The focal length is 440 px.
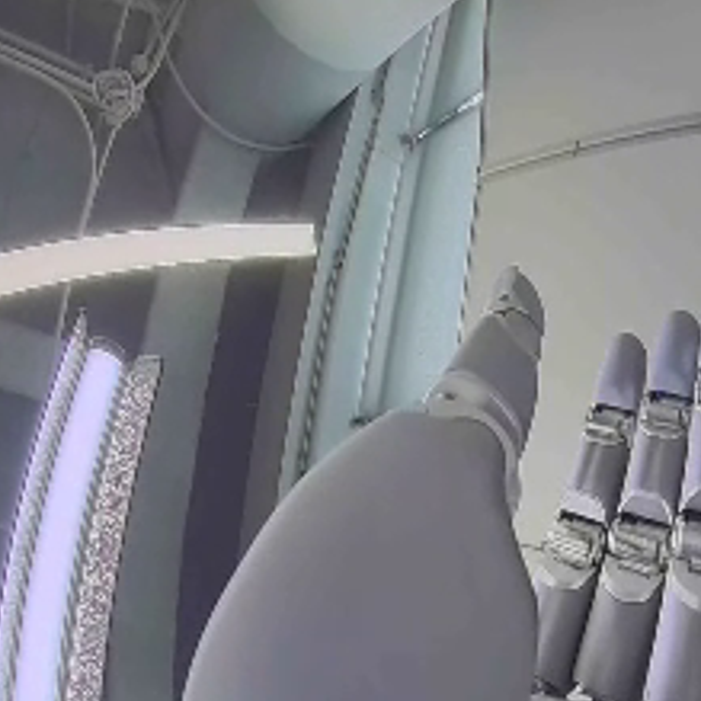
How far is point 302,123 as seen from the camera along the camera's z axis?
2.035 m

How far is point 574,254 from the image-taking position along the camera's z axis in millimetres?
1013

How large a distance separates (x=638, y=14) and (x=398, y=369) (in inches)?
60.27

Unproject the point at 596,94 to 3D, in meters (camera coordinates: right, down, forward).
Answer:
(0.648, -0.620, 1.038)

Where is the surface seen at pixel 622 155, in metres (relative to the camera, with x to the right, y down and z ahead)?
(0.668, -0.441, 0.945)

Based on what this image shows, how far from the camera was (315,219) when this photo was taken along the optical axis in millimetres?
2082

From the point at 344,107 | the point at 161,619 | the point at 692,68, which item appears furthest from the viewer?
the point at 344,107

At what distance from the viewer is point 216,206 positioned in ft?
6.596

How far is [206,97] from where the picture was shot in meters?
1.802

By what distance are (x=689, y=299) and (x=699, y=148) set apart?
1.054ft

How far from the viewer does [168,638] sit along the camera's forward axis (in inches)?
70.14

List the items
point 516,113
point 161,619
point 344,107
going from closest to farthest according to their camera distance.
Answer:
1. point 516,113
2. point 161,619
3. point 344,107

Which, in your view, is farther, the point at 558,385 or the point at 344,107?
the point at 344,107

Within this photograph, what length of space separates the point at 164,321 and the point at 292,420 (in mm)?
661

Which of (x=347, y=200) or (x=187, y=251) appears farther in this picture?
(x=347, y=200)

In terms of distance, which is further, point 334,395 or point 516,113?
point 334,395

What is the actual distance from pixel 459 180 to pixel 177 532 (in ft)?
5.945

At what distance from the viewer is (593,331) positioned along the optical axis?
36.48 inches

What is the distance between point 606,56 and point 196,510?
2095mm

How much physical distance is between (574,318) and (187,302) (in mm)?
1600

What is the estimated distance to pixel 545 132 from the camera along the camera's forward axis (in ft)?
3.828

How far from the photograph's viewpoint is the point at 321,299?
2.005m

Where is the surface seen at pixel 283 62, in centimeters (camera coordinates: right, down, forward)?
(-30.8, -91.5, 166.2)
